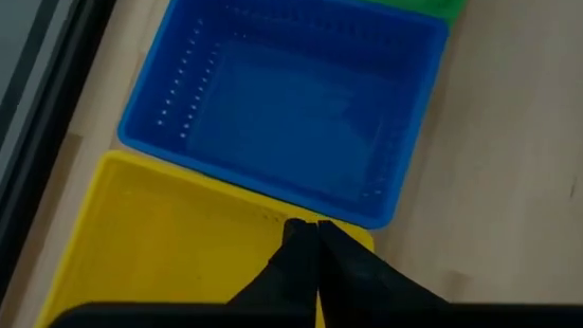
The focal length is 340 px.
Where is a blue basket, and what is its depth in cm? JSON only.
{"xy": [279, 97], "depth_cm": 24.7}
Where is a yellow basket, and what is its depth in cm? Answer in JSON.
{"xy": [176, 239], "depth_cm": 23.7}
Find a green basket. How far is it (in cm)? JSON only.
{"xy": [447, 3], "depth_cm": 18.7}
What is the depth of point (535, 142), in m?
0.23
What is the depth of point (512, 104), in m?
0.23
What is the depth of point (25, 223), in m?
0.26
